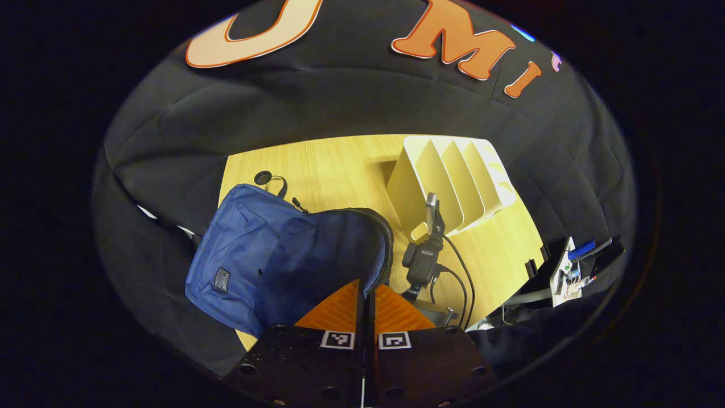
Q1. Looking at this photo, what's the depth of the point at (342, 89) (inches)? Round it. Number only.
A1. 15

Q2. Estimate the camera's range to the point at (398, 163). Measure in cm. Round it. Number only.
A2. 44

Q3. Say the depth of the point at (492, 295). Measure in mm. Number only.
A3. 419

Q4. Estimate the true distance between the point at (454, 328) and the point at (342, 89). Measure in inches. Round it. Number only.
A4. 21

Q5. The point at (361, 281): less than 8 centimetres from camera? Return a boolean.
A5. false

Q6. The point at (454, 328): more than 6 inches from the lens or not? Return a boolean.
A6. false

